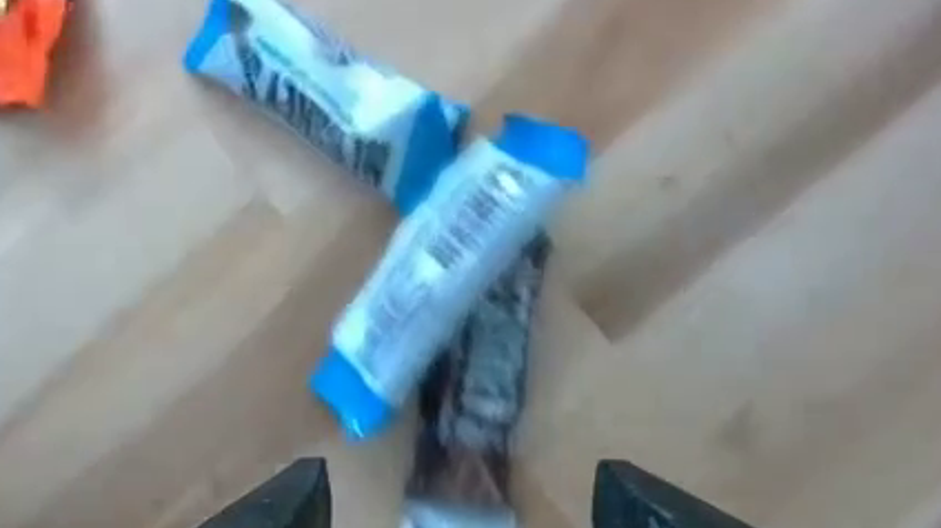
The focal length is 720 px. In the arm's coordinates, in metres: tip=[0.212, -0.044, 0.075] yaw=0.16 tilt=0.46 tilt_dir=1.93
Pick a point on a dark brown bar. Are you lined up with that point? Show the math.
Dark brown bar: pixel (467, 422)
Where the gripper would land: (474, 473)
Offset right in the image ~ -0.002 m
Offset up in the image ~ 0.013 m
Image right, in the arm's axes = (cos(yaw), sin(yaw)) = (cos(0.16), sin(0.16)) = (0.987, 0.159)
Image up, in the arm's axes = (-sin(yaw), cos(yaw)) = (-0.159, 0.987)
Move = offset right * image right + offset up * image up = -0.002 * (0.987, 0.159) + 0.013 * (-0.159, 0.987) = (-0.004, 0.013) m
New position = tip + move = (0.212, -0.044) + (-0.004, 0.013) = (0.208, -0.031) m
Length of the move = sqrt((-0.004)**2 + 0.013**2) = 0.014 m
Lined up (within 0.02 m)? 0.014 < 0.02, so yes
